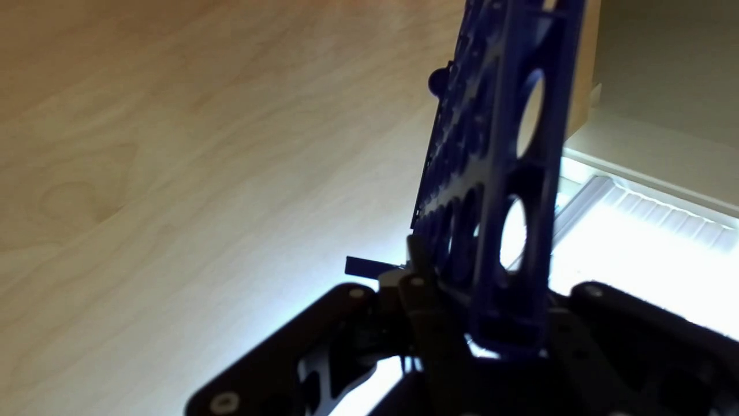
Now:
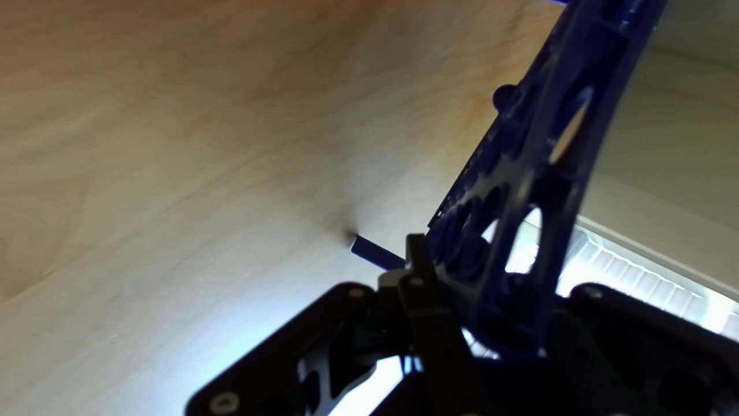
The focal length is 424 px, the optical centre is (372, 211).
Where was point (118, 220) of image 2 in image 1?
[158, 171]
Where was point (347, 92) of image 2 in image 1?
[317, 67]
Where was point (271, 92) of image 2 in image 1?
[252, 74]
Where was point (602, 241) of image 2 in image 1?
[628, 183]
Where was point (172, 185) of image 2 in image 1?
[191, 146]
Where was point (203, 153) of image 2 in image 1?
[209, 123]
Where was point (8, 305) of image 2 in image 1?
[100, 227]
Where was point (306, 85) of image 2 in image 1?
[279, 66]
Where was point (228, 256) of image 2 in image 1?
[243, 199]
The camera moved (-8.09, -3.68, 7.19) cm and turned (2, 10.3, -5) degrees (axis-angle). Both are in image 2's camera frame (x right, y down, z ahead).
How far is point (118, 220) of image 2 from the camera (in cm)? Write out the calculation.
Match in image 1: (158, 171)
Lens distortion: small
Without the rotation = (158, 171) rotated by (-2, -10.3, 5) degrees = (57, 158)
Disparity in y = 158 - 220 = -62 px
Pixels from centre = 158 - 211 = -53 px
Depth = (focal length × move down - pixels from centre × move ahead) / disparity = (424 × (-3.68) - (-53) × 7.19) / (-62) = (-1560.32 - (-381.07)) / (-62) = -1179.25 / (-62) = 19.0 cm
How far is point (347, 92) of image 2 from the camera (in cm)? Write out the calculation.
Match in image 1: (317, 67)
Lens distortion: small
Without the rotation = (317, 67) rotated by (-2, -10.3, 5) degrees = (251, 71)
Disparity in x = 251 - 347 = -96 px
Pixels from centre = 251 - 372 = -121 px
Depth = (focal length × move right - pixels from centre × move ahead) / disparity = (424 × (-8.09) - (-121) × 7.19) / (-96) = (-3430.16 - (-869.99)) / (-96) = -2560.17 / (-96) = 26.7 cm
